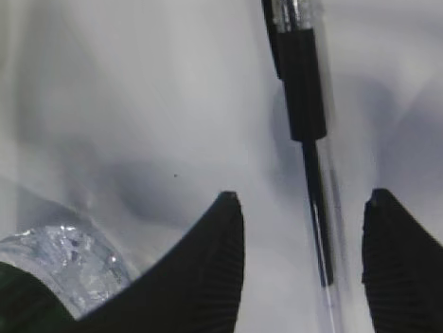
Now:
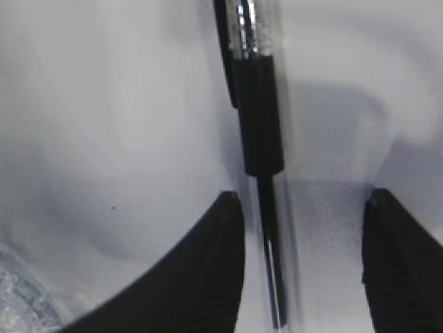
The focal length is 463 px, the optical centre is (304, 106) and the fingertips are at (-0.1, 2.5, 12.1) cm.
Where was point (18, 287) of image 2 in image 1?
[94, 248]
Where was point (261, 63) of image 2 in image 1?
[303, 34]
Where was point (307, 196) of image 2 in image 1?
[350, 161]
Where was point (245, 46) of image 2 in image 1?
[288, 20]
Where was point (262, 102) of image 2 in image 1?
[305, 72]
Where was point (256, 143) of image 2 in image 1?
[299, 111]
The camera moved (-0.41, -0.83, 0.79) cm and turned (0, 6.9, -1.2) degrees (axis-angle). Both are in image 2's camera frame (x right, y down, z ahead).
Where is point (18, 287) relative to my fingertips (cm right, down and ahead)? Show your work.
Same point in image 1: (94, 248)
Lens distortion: small
With the camera's turn undone = (94, 248) rotated by (0, -6.9, 1.2) degrees = (19, 252)
Shift in y = 252 - 287 = -35 px
Pixels from centre = 252 - 106 = 146 px
Depth = (focal length × move down - pixels from centre × move ahead) / shift = (463 × (-0.83) - 146 × 0.79) / (-35) = (-384.29 - 115.34) / (-35) = -499.63 / (-35) = 14.3 cm
Right of the camera = (x - centre x) × depth / focal length = (18 - 304) × 14.3 / 463 = -8.8 cm
Down from the camera = (y - centre y) × depth / focal length = (287 - 106) × 14.3 / 463 = 5.6 cm
Offset = (right, down, depth) - fingertips = (-8.8, 5.6, 14.3) - (-0.1, 2.5, 12.1) = (-8.7, 3.1, 2.2) cm
If I closed now, would that point be between the fingertips? no
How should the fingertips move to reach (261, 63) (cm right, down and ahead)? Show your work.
Same point in image 1: (303, 34)
Lens distortion: small
With the camera's turn undone = (303, 34) rotated by (0, -6.9, 1.2) degrees = (248, 33)
Shift in y = 33 - 63 = -30 px
Pixels from centre = 33 - 106 = -73 px
Depth = (focal length × move down - pixels from centre × move ahead) / shift = (463 × (-0.83) - (-73) × 0.79) / (-30) = (-384.29 - (-57.67)) / (-30) = -326.62 / (-30) = 10.9 cm
Right of the camera = (x - centre x) × depth / focal length = (261 - 304) × 10.9 / 463 = -1.0 cm
Down from the camera = (y - centre y) × depth / focal length = (63 - 106) × 10.9 / 463 = -1.0 cm
Offset = (right, down, depth) - fingertips = (-1.0, -1.0, 10.9) - (-0.1, 2.5, 12.1) = (-0.9, -3.5, -1.2) cm
If I closed now, would that point be between the fingertips? no
